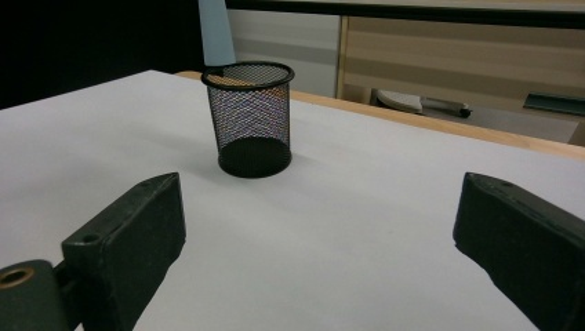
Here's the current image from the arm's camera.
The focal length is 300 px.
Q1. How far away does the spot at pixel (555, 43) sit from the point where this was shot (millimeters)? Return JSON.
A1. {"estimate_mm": 1062}

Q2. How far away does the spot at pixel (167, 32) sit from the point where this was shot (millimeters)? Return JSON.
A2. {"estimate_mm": 1291}

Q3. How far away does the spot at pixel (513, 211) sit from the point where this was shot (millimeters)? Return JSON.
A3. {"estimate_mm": 72}

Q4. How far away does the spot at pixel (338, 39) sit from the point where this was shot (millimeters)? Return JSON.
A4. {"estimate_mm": 1434}

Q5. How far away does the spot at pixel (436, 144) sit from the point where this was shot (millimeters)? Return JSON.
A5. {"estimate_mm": 375}

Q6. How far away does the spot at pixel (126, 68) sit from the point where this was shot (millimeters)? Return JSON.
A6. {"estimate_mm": 1159}

